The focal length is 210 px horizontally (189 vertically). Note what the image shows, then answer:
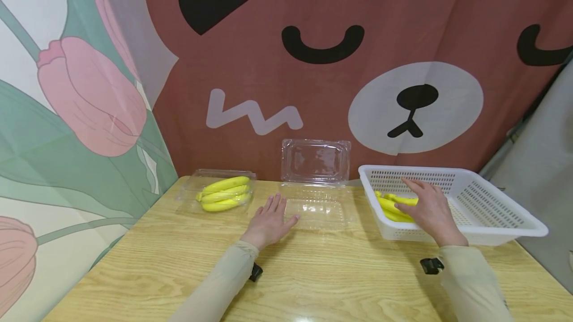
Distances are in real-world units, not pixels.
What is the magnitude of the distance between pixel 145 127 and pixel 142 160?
0.341 ft

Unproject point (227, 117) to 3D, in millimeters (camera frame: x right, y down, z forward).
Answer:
(-169, -143, 623)

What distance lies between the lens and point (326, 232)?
55.8 centimetres

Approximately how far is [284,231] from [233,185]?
239 mm

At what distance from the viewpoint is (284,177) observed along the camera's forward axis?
679mm

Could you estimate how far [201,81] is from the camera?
0.573 m

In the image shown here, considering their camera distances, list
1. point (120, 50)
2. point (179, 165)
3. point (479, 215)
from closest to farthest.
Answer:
point (120, 50) < point (479, 215) < point (179, 165)

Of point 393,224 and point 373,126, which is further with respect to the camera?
point 373,126

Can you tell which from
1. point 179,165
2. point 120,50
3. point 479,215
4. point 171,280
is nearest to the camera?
point 171,280

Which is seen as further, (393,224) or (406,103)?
(406,103)

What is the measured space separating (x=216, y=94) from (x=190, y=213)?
1.287 feet

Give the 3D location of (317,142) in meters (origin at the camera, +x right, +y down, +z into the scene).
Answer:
(0.101, -0.064, 0.650)

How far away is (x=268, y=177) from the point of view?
775mm

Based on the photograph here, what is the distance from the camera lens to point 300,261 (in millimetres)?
485

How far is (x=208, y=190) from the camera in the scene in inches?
24.29

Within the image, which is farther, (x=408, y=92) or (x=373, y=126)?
(x=373, y=126)

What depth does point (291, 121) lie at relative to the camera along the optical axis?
61.3 cm

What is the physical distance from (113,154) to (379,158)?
71.8cm

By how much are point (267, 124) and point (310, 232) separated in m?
0.357

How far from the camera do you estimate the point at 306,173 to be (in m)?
0.689

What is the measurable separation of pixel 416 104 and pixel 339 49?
260 mm

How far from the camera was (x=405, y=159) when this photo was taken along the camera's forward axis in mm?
656

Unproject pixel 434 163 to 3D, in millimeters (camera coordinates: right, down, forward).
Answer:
(455, 8, 643)
